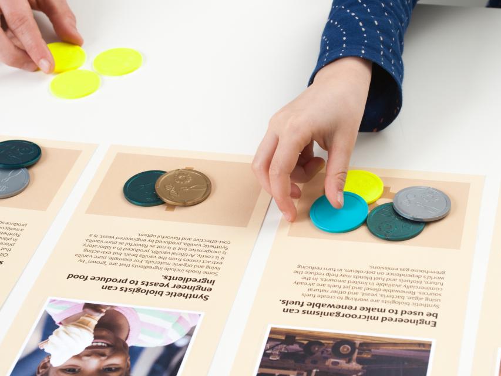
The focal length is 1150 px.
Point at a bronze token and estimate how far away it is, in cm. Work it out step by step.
Location: (183, 187)
Opposite edges: (156, 187), (211, 187)
Span in the image = 211 - 156 = 55 px
True span ≈ 3.7 cm
Depth = focal length * true span / span in the image = 1150 * 3.7 / 55 = 77.4 cm
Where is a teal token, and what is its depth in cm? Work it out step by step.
Location: (339, 215)
Opposite edges: (310, 217), (367, 210)
Span in the image = sqrt((367 - 310)^2 + (217 - 210)^2) = 57 px
True span ≈ 3.8 cm
Depth = focal length * true span / span in the image = 1150 * 3.8 / 57 = 76.7 cm
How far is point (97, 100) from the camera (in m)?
0.883
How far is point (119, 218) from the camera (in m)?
0.769
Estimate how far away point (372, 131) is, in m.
0.831
